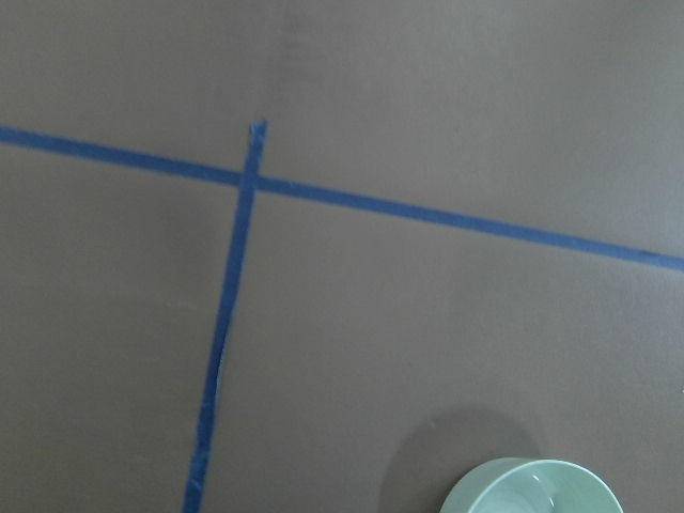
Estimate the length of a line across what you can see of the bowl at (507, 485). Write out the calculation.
True size ≈ 8.8 cm
Edges: (455, 485), (606, 485)
Size in the image = 606 - 455 = 151 px
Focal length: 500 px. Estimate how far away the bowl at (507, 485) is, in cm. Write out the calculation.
Distance = focal length · true size / size in the image = 500 · 8.8 / 151 = 29.1 cm
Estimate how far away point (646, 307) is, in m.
0.368
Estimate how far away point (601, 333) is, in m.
0.357
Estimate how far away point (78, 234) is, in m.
0.279
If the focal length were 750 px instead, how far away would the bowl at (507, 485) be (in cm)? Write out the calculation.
Distance = focal length · true size / size in the image = 750 · 8.8 / 151 = 43.7 cm
